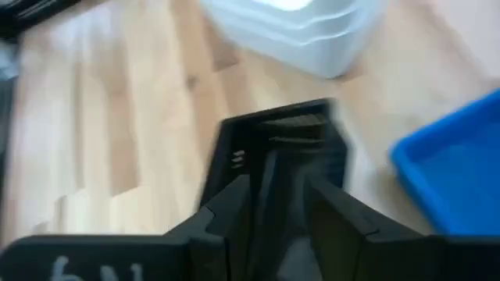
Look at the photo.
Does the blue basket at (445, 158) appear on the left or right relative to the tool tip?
right
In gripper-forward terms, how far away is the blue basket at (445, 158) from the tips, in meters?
0.118
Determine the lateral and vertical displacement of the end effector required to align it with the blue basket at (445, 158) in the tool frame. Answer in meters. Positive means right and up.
0.172, -0.042
